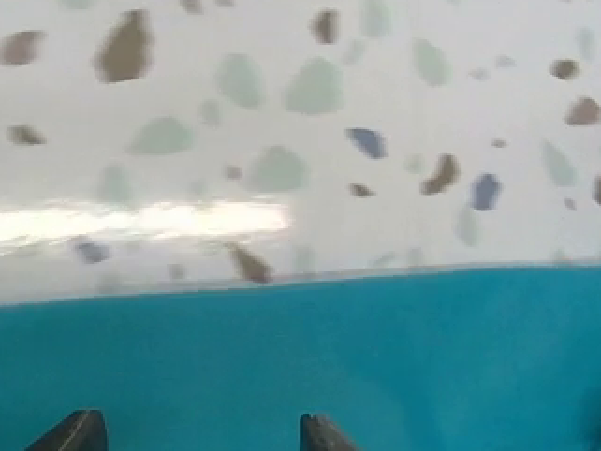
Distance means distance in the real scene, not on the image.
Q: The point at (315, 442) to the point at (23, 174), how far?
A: 13.4 cm
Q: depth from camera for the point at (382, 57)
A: 27.6 cm
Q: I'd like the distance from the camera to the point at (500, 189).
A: 29.9 cm
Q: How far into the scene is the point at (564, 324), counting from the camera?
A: 30.2 cm
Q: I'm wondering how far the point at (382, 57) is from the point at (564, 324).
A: 13.0 cm
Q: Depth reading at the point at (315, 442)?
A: 12.0 cm
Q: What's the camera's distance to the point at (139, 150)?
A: 22.9 cm
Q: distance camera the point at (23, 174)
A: 21.1 cm
